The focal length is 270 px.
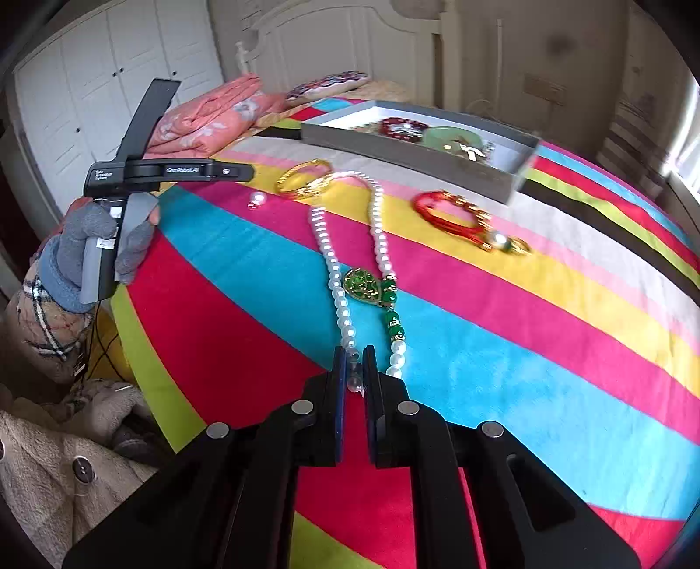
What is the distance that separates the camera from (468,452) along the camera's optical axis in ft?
0.201

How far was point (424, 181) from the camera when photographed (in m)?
0.241

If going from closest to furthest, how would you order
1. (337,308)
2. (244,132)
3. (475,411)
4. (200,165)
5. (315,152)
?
(475,411) < (337,308) < (200,165) < (315,152) < (244,132)

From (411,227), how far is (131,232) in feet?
0.826

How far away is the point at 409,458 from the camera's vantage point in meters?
0.060

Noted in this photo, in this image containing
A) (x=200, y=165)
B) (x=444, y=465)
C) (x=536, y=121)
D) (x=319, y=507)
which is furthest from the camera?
(x=536, y=121)

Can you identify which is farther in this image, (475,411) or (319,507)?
(475,411)

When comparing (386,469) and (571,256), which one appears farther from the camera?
(571,256)

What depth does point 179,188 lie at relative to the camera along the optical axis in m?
0.328

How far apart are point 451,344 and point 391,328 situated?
3.4cm

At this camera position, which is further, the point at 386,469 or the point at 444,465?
the point at 386,469

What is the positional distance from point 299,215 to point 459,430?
0.673 ft

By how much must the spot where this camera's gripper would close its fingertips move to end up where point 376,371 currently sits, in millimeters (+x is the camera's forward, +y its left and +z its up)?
(-36, -8, 7)

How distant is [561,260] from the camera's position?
6.40 inches

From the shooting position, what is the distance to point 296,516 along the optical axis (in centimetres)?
8.8

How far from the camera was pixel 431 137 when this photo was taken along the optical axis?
272mm

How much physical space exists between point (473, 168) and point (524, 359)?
0.554 feet

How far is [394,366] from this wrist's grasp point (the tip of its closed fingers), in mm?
20

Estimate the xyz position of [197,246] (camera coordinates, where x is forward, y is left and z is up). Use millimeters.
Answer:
(221, 145, 40)

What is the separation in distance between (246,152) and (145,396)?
0.374m

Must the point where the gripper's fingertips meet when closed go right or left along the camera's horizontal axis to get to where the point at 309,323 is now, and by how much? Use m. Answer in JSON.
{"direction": "left", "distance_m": 0.026}

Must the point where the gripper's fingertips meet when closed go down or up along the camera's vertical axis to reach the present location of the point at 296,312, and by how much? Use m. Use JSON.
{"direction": "up", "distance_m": 0.022}

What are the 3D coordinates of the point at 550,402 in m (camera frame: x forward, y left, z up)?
(0.104, -0.105, -0.060)

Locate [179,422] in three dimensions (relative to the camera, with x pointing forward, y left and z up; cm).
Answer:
(12.1, 10.2, -7.9)

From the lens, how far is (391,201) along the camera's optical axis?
223 millimetres

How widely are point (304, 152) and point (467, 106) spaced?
38.68 inches

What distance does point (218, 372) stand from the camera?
0.141 metres
